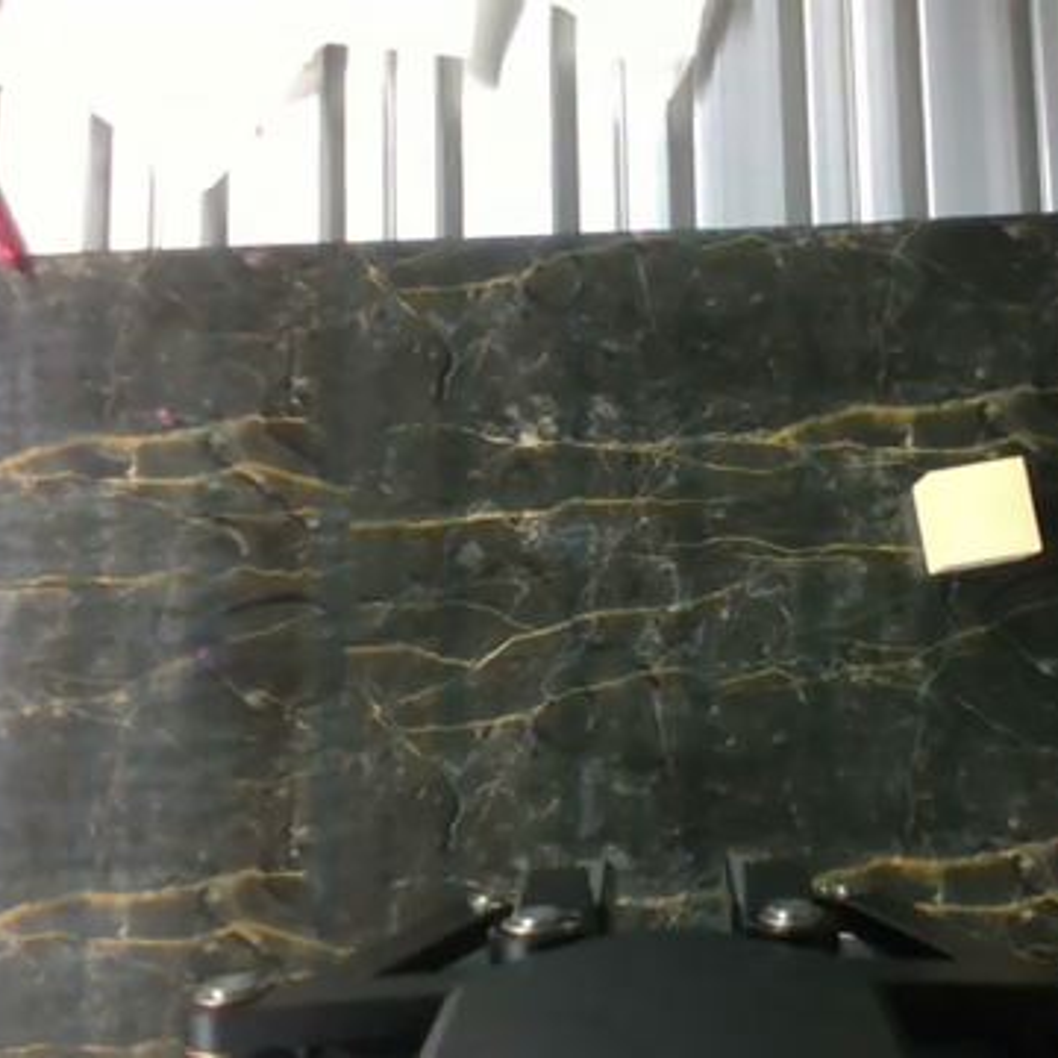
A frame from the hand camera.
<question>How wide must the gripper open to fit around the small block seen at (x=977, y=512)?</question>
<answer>0.038m</answer>
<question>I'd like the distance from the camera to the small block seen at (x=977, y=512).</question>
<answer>0.415m</answer>
